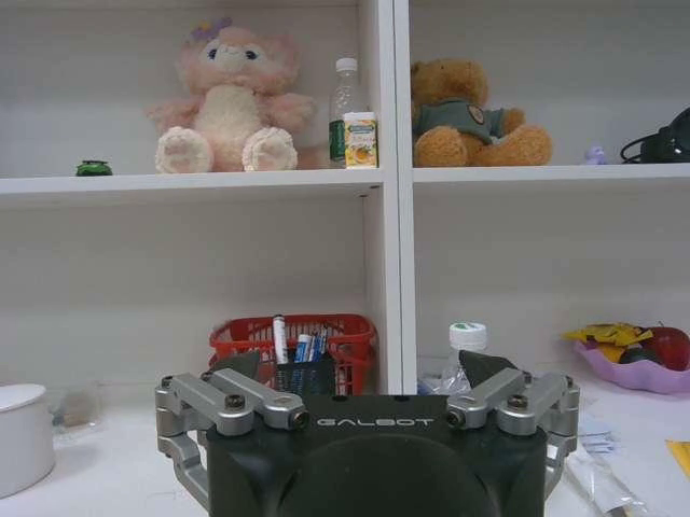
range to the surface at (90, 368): 76.9 centimeters
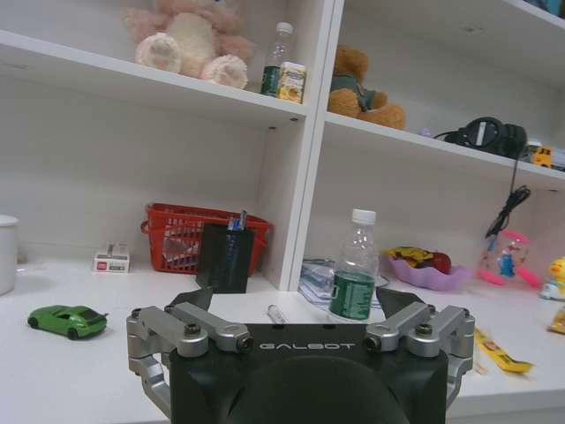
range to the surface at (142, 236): 78.5 centimeters
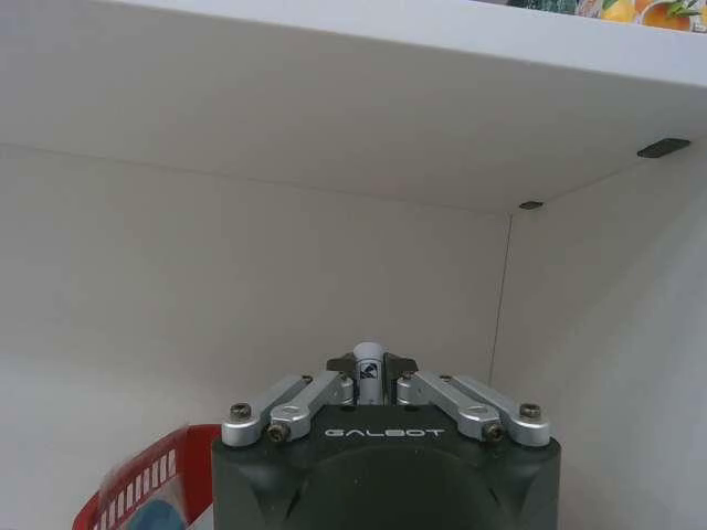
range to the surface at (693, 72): 13.6 centimeters
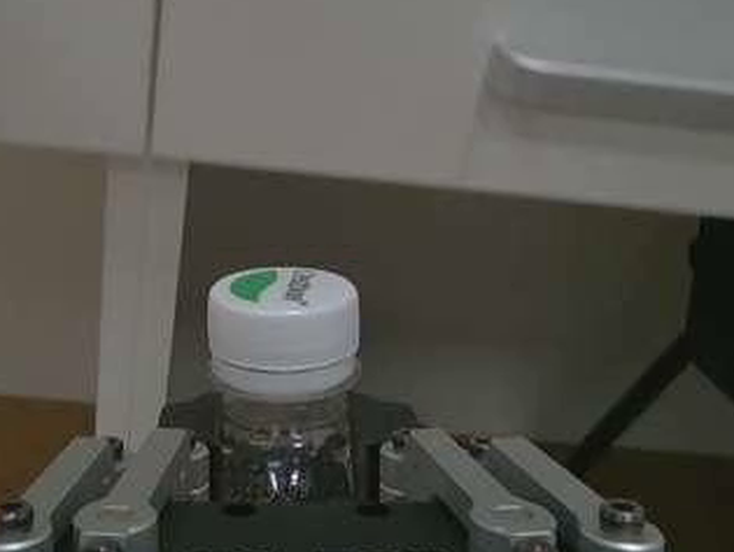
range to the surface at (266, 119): 36.6 centimeters
